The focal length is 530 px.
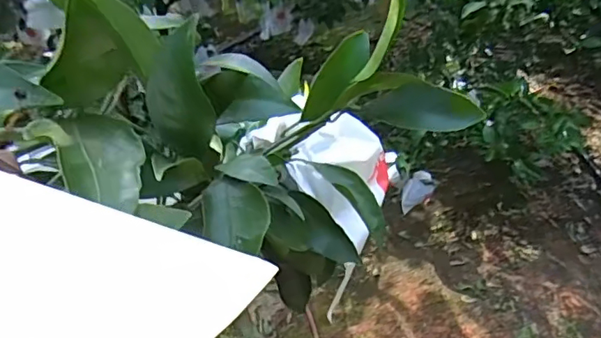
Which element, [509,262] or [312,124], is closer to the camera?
[312,124]

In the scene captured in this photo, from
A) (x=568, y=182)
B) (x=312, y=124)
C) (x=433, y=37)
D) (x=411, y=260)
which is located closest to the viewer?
(x=312, y=124)

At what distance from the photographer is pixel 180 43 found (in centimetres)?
23.2

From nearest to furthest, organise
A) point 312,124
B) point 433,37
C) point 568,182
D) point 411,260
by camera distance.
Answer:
point 312,124 → point 433,37 → point 411,260 → point 568,182

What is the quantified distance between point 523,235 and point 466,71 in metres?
0.604

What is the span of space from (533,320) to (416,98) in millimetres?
1441

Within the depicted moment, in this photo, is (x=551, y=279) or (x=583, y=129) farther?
(x=583, y=129)

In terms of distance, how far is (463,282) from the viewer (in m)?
1.592

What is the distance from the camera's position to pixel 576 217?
170.7 cm

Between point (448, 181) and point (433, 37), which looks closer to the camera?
point (433, 37)

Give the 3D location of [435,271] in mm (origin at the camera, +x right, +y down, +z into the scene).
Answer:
(437, 329, 1632)

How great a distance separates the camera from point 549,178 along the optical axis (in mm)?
1893

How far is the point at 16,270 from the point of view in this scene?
111 mm

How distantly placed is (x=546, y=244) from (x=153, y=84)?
168.4 cm

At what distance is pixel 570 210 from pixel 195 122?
1817 mm

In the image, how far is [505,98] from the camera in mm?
1422

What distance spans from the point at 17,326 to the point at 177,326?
0.036 m

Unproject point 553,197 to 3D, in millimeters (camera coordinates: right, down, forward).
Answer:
(930, 100, 1815)

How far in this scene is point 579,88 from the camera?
7.434ft

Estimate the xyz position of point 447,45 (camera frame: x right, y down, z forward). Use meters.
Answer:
(0.430, -0.354, 1.515)

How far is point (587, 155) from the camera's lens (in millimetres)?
1934

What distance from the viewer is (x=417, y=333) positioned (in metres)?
1.487

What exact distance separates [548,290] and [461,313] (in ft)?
0.934
